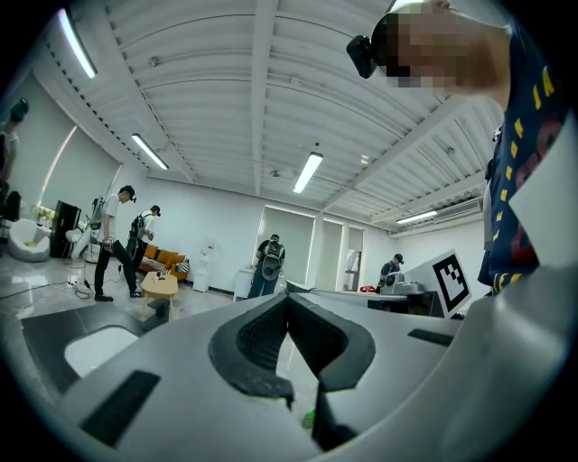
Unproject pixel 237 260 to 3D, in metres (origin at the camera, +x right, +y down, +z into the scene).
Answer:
(-1.312, 0.832, 3.484)

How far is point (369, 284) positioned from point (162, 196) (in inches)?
294.98

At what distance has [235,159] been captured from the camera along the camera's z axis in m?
2.615

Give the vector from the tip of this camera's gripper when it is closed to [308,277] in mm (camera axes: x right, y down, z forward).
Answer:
(631, 1414, 3883)

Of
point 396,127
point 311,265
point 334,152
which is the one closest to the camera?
point 396,127

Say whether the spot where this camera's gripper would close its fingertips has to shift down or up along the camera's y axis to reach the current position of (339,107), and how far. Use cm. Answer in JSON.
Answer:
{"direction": "up", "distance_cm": 149.0}

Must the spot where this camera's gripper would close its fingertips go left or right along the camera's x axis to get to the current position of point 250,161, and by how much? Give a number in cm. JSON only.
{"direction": "left", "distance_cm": 76.7}

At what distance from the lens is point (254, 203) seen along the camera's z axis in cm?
389.7

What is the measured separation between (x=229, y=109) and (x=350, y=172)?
2.321m

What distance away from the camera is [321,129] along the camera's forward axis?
1624mm

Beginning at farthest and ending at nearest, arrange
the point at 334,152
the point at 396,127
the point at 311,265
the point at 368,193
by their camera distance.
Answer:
the point at 311,265
the point at 368,193
the point at 334,152
the point at 396,127

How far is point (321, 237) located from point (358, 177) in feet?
7.458

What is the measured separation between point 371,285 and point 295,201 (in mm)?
3965

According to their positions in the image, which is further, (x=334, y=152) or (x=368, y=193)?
(x=368, y=193)

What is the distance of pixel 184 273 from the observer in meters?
2.958

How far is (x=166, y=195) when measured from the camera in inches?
132.45

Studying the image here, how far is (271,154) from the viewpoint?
234.6cm

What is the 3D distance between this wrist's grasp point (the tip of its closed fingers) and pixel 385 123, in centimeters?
216.5

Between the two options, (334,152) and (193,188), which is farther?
(193,188)

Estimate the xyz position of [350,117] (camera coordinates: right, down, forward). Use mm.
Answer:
(789, -1388, 1334)

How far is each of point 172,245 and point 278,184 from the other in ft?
11.243

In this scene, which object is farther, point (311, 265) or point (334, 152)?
point (311, 265)

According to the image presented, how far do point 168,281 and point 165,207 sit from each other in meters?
2.701

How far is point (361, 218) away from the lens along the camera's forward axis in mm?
4375

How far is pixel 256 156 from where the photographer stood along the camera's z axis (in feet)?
7.413

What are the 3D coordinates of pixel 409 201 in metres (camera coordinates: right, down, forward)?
(3.126, -0.706, 2.790)

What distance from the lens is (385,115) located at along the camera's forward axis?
1149 mm
